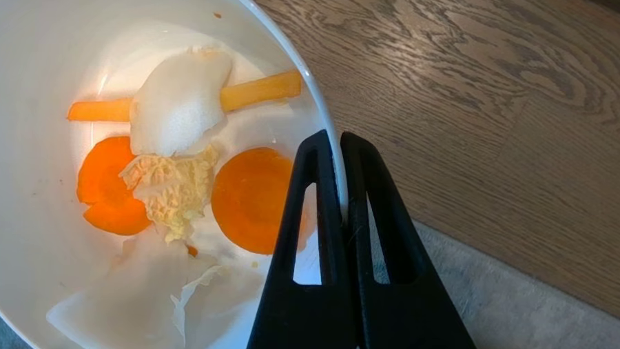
- Find the depth of the dish at (x=18, y=118). In mm, please. Reply in plain English.
- Approximately 142 mm.
- Is the gap between the camera and the wooden floor at (x=514, y=84) smaller than 1000 mm? Reply YES or NO.
- YES
- Length of the straight line joining the scraps at (x=182, y=153) and the dish at (x=18, y=118) in mm? Reply in plain English.
- 54 mm
- what depth is the scraps at (x=182, y=153) at
In mm, please. Reply in plain English.
- Its depth is about 146 mm.
- Is the spot at (x=58, y=182) located more distant from the camera compared to the spot at (x=563, y=218)? Reply YES or NO.
- NO
- Which has the lower depth value, the spot at (x=212, y=43) or the spot at (x=473, y=164)? Reply in plain English.
- It looks like the spot at (x=212, y=43) is nearer.
